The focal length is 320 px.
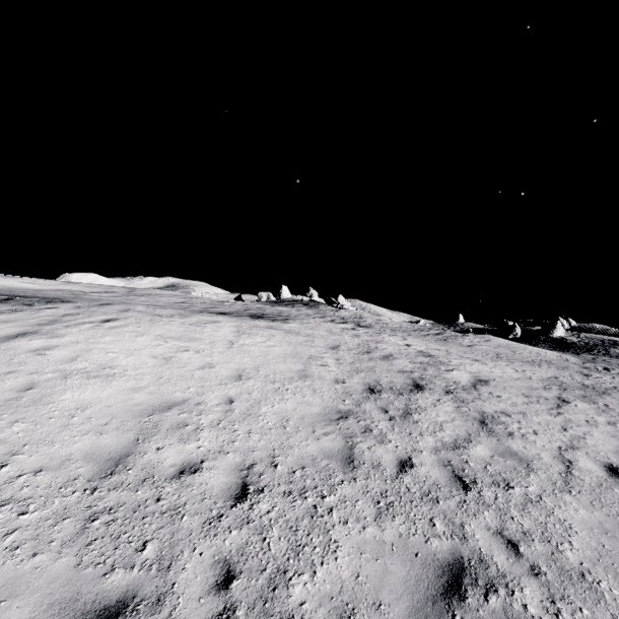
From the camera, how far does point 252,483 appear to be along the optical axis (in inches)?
210

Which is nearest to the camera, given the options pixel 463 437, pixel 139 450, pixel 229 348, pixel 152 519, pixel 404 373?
pixel 152 519

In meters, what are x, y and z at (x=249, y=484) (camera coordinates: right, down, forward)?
(-0.99, 2.89, 5.30)

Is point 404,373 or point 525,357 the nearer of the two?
point 404,373

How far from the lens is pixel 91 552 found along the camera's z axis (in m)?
3.84

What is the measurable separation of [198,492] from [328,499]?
2.04 meters

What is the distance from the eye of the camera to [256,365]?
33.6 ft

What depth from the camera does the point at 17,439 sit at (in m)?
5.35

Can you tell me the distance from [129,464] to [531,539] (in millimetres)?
6462

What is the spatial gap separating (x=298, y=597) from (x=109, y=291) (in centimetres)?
3015

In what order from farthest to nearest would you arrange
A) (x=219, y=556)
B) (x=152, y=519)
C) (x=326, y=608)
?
1. (x=152, y=519)
2. (x=219, y=556)
3. (x=326, y=608)

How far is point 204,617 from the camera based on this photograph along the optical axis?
3338mm

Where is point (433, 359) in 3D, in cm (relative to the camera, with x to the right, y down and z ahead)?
(644, 266, 1682)

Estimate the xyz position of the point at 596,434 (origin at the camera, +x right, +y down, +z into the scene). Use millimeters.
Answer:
(8186, 3613, 9275)

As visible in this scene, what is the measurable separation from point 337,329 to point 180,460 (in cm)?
1651

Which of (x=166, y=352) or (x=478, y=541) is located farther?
(x=166, y=352)

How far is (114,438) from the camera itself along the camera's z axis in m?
5.81

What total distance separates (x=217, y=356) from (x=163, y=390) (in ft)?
9.12

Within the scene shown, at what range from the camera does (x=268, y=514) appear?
475 centimetres

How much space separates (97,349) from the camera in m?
8.83

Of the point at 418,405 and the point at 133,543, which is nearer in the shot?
the point at 133,543

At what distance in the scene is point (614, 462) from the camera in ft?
25.5

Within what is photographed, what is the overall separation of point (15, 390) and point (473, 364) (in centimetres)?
1865
